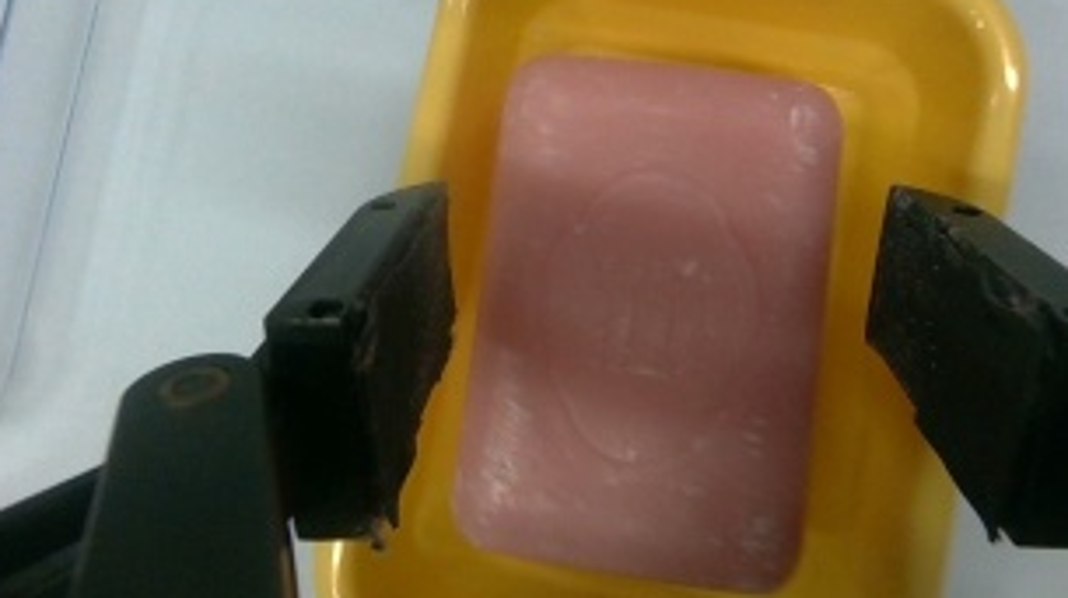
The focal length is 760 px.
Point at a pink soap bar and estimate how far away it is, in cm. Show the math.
Location: (663, 201)
Edge pixels: (620, 572), (684, 69)
Size in pixels = √((684 - 620)² + (572 - 69)²) = 507 px
True size ≈ 7.0 cm
Distance from the camera = focal length × true size / size in pixels = 760 × 7.0 / 507 = 10.5 cm
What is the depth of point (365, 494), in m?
0.068
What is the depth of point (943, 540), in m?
0.111
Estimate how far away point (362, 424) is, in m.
0.066
